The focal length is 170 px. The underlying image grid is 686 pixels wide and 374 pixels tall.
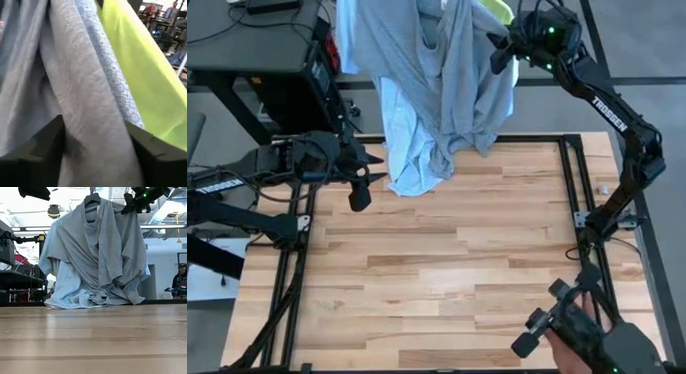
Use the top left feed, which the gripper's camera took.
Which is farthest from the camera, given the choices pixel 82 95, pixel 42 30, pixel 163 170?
pixel 42 30

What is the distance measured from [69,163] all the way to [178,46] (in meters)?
2.618

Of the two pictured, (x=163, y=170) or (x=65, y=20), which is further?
(x=65, y=20)

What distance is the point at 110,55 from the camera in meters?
0.110

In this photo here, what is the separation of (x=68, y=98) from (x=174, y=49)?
261.7 centimetres

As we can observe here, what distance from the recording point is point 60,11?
9.8 centimetres

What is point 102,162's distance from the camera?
7.3 cm

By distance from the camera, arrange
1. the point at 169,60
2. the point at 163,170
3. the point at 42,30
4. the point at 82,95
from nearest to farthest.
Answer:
the point at 163,170, the point at 82,95, the point at 42,30, the point at 169,60

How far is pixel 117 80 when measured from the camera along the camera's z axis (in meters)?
0.107

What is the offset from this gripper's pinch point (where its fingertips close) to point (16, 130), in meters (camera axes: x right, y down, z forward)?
(-0.049, 0.007, 0.000)

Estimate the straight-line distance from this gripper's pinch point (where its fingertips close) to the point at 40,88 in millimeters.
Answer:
41

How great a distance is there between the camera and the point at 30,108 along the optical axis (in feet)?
0.376

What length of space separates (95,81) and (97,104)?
12 mm

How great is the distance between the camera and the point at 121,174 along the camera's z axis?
0.071 m

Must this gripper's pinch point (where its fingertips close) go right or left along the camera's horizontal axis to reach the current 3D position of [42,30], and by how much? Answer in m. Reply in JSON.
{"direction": "left", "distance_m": 0.031}

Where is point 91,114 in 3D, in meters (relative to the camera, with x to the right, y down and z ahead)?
(-0.001, 0.010, 0.078)

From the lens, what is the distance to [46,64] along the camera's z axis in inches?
4.11

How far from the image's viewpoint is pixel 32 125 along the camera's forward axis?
11.6 cm

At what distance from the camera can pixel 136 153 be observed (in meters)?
0.074

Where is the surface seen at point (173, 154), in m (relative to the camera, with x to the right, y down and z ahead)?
(0.029, 0.022, 0.064)

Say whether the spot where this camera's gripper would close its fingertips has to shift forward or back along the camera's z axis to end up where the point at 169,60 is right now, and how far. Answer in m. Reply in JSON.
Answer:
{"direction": "forward", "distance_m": 1.883}

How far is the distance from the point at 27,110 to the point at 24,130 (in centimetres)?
1.4

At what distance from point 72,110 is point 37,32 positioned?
59 mm

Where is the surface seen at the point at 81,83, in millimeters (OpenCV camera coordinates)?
(-6, -5, 83)

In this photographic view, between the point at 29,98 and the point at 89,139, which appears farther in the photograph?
the point at 29,98

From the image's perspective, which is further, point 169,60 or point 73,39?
point 169,60
